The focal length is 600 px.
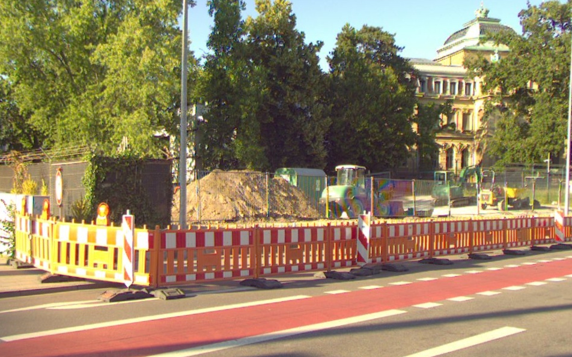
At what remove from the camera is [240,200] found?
2414cm

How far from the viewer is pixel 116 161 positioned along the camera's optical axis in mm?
15488

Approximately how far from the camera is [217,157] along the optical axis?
1891 inches

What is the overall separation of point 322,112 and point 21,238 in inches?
1697

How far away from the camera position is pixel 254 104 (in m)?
46.2

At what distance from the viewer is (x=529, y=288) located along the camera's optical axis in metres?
10.9

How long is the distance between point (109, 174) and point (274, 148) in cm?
3685

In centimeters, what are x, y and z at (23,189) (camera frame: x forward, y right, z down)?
(1362, -630, 25)

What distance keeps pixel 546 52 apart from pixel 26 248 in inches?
2699

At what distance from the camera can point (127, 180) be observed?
1573 cm

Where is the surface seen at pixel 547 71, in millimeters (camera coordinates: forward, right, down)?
(67828, 27322, -10846)

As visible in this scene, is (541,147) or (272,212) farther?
(541,147)

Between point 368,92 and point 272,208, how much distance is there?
101ft

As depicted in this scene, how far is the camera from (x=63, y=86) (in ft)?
136

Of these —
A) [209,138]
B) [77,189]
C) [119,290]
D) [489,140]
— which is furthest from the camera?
[489,140]

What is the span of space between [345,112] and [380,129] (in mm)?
3912

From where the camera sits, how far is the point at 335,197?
99.0ft

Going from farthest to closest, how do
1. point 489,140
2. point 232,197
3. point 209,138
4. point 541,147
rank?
point 489,140 > point 541,147 > point 209,138 > point 232,197

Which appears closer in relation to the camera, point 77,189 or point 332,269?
point 332,269

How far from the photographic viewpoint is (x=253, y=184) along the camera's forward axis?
25.9 m

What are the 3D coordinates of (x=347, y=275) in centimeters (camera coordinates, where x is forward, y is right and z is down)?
(1231, 121, 189)

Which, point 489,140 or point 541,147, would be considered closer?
point 541,147

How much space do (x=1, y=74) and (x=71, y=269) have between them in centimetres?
4346
